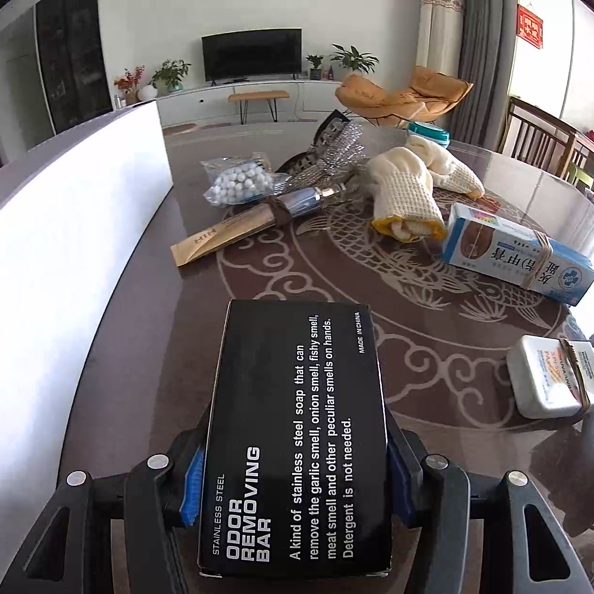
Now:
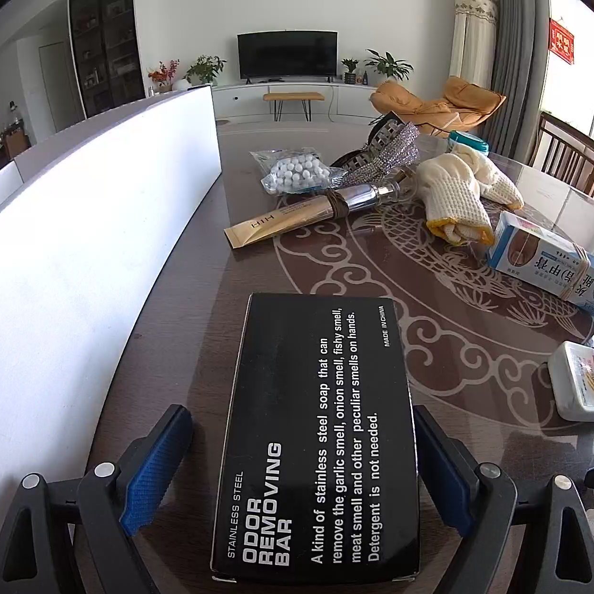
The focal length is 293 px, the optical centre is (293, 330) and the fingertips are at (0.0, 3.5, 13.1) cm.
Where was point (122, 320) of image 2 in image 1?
[78, 347]
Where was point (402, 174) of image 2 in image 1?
[350, 173]
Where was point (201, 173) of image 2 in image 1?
[150, 190]
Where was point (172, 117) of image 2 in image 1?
[121, 136]
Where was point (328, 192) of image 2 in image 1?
[269, 199]
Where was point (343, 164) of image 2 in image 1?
[289, 169]
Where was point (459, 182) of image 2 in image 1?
[408, 176]
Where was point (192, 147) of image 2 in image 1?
[140, 164]
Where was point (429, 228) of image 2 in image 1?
[375, 227]
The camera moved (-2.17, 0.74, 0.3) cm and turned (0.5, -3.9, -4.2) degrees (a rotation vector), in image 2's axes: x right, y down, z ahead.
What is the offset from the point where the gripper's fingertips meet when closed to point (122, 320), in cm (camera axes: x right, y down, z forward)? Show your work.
Same point in image 1: (78, 347)
Lens distortion: too large to triangulate
Depth by eye ~ 13.7 cm
Right of the camera ~ -9.1 cm
Down from the camera ~ -0.5 cm
From the fingertips = (right, down, depth) - fingertips = (-9.1, -0.5, 13.7) - (0.0, 3.5, 13.1) = (-9.1, -4.0, 0.6) cm
Is that point where the fingertips would close? no
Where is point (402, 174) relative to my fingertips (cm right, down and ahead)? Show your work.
Same point in image 1: (350, 173)
Lens distortion: too large to triangulate
Depth by eye ~ 20.5 cm
Right of the camera ~ 9.0 cm
Down from the camera ~ -12.9 cm
From the fingertips = (right, down, depth) - fingertips = (9.0, -12.9, 20.5) - (0.0, 3.5, 13.1) = (9.0, -16.4, 7.4) cm
Is that point where the fingertips would close? no
